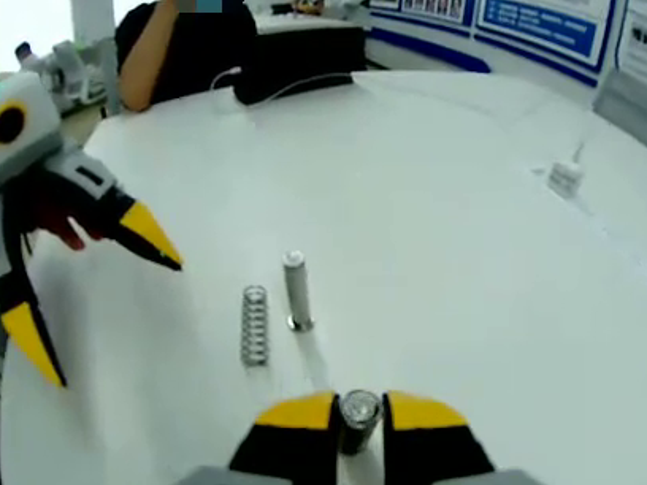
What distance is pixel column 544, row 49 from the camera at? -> 164.0 cm
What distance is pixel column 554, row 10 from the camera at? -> 140.6 cm
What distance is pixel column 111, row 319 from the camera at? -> 20.3 cm
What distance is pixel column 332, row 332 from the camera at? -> 20.0 cm
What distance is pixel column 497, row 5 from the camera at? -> 184.5 cm
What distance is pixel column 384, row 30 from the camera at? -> 345.6 cm
